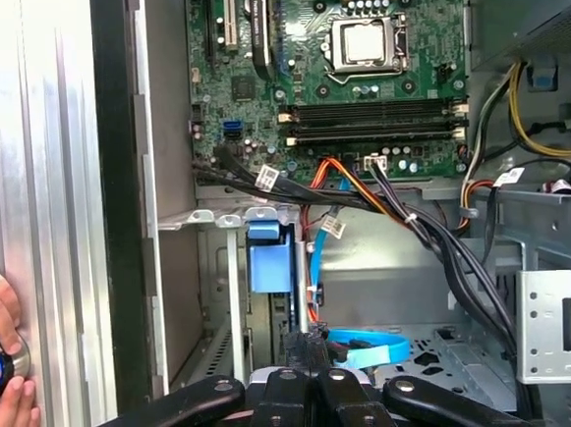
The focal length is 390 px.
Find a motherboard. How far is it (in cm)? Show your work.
Position in the image: (323, 56)
Edge pixels: (189, 70), (463, 64)
Size in pixels = sqrt((463 - 189)^2 + (70 - 64)^2) = 274 px
Physical size ≈ 24.4 cm
Depth = focal length * physical size / size in pixels = 390 * 24.4 / 274 = 34.7 cm
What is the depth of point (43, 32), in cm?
38.0
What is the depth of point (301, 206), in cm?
30.4
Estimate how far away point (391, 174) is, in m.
0.346
